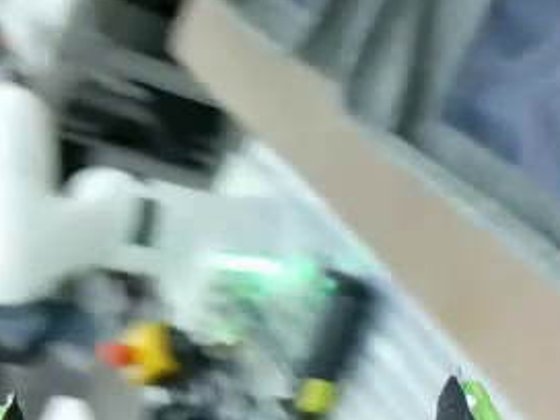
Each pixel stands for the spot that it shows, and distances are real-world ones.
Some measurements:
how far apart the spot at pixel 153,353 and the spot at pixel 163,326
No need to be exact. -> around 4 cm
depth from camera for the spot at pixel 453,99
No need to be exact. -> around 56 cm
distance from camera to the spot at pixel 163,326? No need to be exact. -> around 106 cm
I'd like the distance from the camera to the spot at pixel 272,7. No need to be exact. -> around 78 cm
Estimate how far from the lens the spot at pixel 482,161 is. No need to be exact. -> around 53 cm
